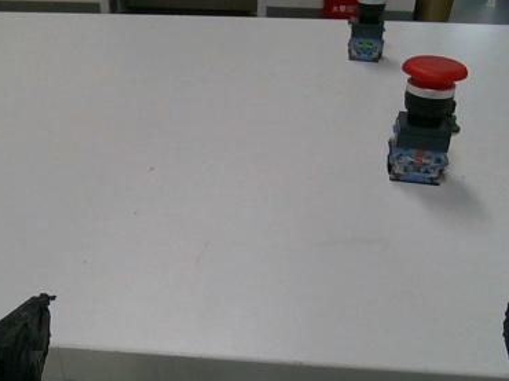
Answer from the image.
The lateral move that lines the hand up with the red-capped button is 12 cm to the right.
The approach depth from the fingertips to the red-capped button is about 25 cm.
